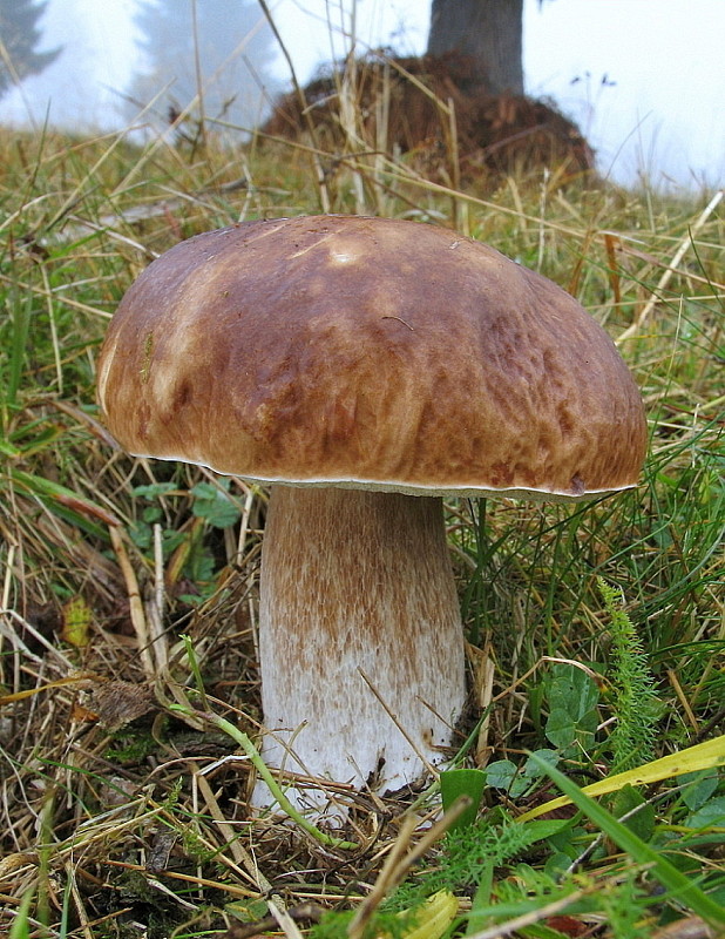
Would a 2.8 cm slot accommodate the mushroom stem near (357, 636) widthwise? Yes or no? No
